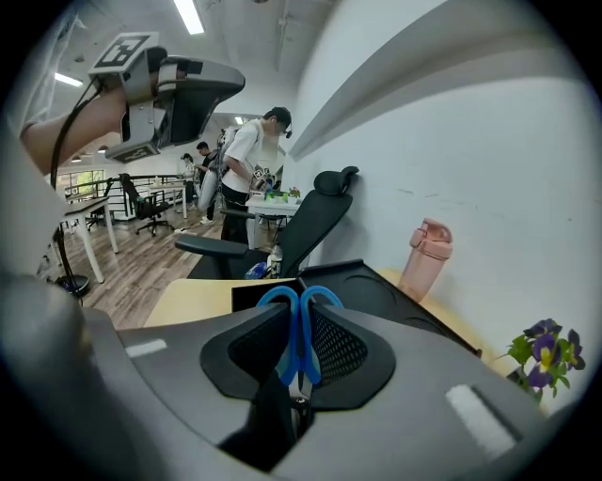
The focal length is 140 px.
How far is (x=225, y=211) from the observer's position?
83.0cm

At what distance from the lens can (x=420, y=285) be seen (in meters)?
0.238

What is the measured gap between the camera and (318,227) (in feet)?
1.925

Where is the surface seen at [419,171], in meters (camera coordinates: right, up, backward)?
(0.353, 0.200, -0.341)

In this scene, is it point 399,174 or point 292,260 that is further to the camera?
point 292,260

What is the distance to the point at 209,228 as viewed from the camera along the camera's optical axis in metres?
2.063

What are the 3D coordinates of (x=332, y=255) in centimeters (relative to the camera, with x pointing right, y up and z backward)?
(18.8, -12.0, -90.5)

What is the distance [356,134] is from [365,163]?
0.211m

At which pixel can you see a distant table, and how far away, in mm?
(270, 205), 1031 mm

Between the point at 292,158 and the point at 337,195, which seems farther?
the point at 292,158

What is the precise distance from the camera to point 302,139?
134.7 centimetres

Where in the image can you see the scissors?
(298, 329)

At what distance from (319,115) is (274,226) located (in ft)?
6.636

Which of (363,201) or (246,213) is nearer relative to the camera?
(363,201)

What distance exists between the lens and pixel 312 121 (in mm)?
905

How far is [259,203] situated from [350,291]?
1005mm

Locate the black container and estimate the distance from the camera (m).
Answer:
(376, 292), 0.186 m

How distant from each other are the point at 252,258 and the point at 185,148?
4390 mm

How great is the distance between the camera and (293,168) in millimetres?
2209

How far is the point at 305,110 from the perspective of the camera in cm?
109.7
